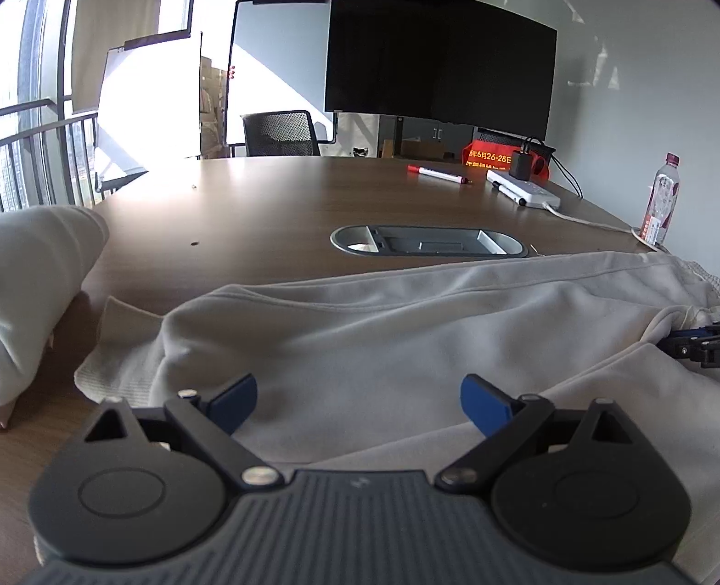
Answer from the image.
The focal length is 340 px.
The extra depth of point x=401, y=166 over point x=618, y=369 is 2.2 ft.
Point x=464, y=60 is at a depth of 4.8 ft.
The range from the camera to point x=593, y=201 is 6.1 ft.
